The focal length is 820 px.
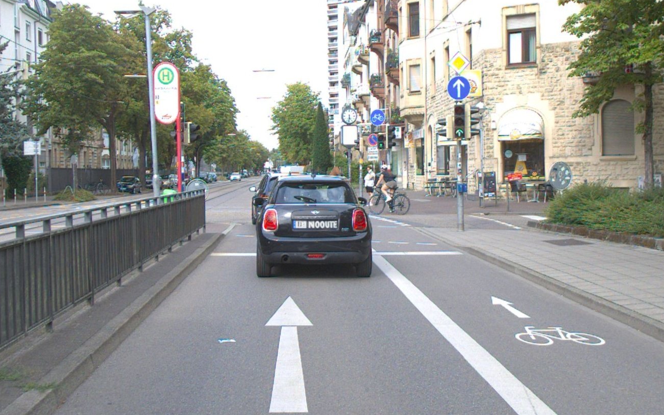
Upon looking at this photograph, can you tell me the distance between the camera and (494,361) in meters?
6.63

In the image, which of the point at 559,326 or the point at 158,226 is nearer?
the point at 559,326

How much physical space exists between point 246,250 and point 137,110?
60223mm

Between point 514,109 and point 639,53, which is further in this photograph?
point 514,109

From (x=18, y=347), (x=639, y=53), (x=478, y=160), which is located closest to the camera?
(x=18, y=347)

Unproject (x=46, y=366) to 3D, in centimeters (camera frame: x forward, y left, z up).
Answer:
(567, 197, -104)

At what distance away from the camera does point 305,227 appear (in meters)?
11.3

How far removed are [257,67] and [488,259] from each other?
1988 inches

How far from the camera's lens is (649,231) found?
14.7m

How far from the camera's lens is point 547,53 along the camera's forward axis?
3232cm

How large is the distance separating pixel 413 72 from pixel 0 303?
143 ft

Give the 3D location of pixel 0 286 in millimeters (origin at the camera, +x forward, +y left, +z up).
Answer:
(5735, 2318, -526)

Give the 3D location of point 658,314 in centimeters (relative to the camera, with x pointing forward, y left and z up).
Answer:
(829, -325, -101)

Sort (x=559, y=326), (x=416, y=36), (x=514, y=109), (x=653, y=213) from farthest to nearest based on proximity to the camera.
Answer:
(x=416, y=36)
(x=514, y=109)
(x=653, y=213)
(x=559, y=326)

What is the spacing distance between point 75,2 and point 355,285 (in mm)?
47281

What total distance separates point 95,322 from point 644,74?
24.1 metres

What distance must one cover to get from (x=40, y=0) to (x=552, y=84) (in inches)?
2395

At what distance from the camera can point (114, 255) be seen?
9.46 meters

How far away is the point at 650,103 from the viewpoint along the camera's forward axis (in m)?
27.3

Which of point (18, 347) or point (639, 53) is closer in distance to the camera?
point (18, 347)

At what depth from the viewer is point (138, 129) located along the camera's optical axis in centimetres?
7652

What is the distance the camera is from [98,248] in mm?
8657

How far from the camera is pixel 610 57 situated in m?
26.1
